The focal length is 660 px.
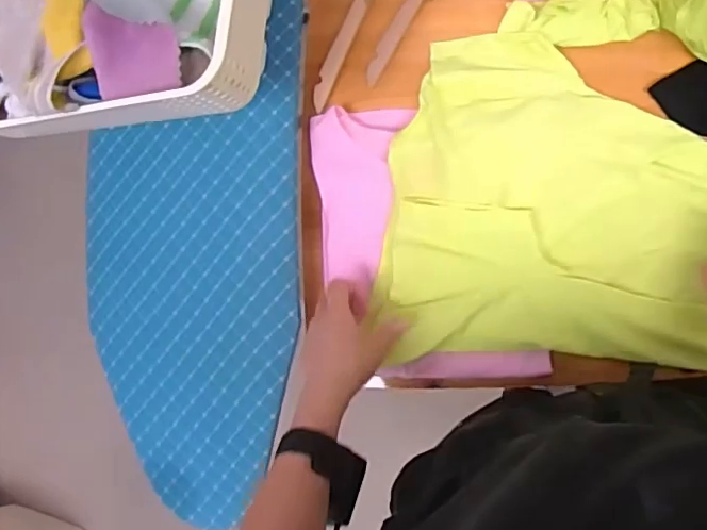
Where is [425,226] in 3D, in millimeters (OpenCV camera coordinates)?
(75, -40, 679)

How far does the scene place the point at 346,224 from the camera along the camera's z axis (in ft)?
2.37

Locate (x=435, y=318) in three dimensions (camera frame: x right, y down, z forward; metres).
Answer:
(0.084, 0.055, 0.677)

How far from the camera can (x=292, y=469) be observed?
0.50 metres

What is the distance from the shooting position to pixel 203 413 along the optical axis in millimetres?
721

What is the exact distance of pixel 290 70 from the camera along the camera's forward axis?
704 millimetres

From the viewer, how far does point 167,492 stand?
735 mm

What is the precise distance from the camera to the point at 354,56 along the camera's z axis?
74.9cm

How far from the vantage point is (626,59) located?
0.65 metres

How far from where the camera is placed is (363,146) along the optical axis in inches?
27.93

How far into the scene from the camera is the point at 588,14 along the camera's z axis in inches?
25.86
